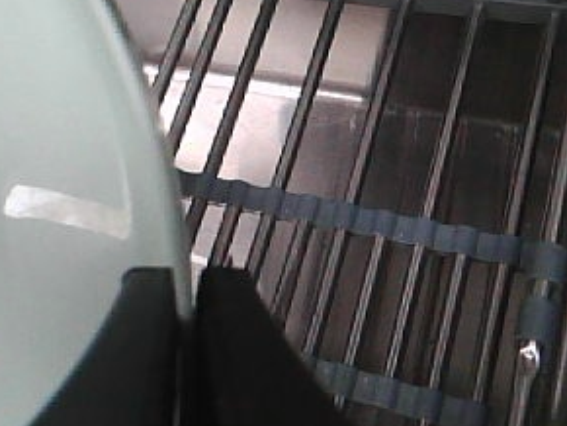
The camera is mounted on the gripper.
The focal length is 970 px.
depth check: the point at 145,243 vs the point at 468,30, which is farther
Tell me briefly. It would be the point at 468,30.
Tell me how far into the scene the point at 20,12 sits, measured from the camera. (in inches) Tell me briefly. That's 5.5 inches.
Find the depth of the point at 329,423. (in inches) Tell me briefly. The point at 329,423 sits about 3.4 inches away.
Does the point at 499,292 fall at a range of less than 30 inches from the camera? Return a boolean. true
What distance separates the point at 98,323 from the camera? (in inches) Tell me briefly. Approximately 5.8 inches.
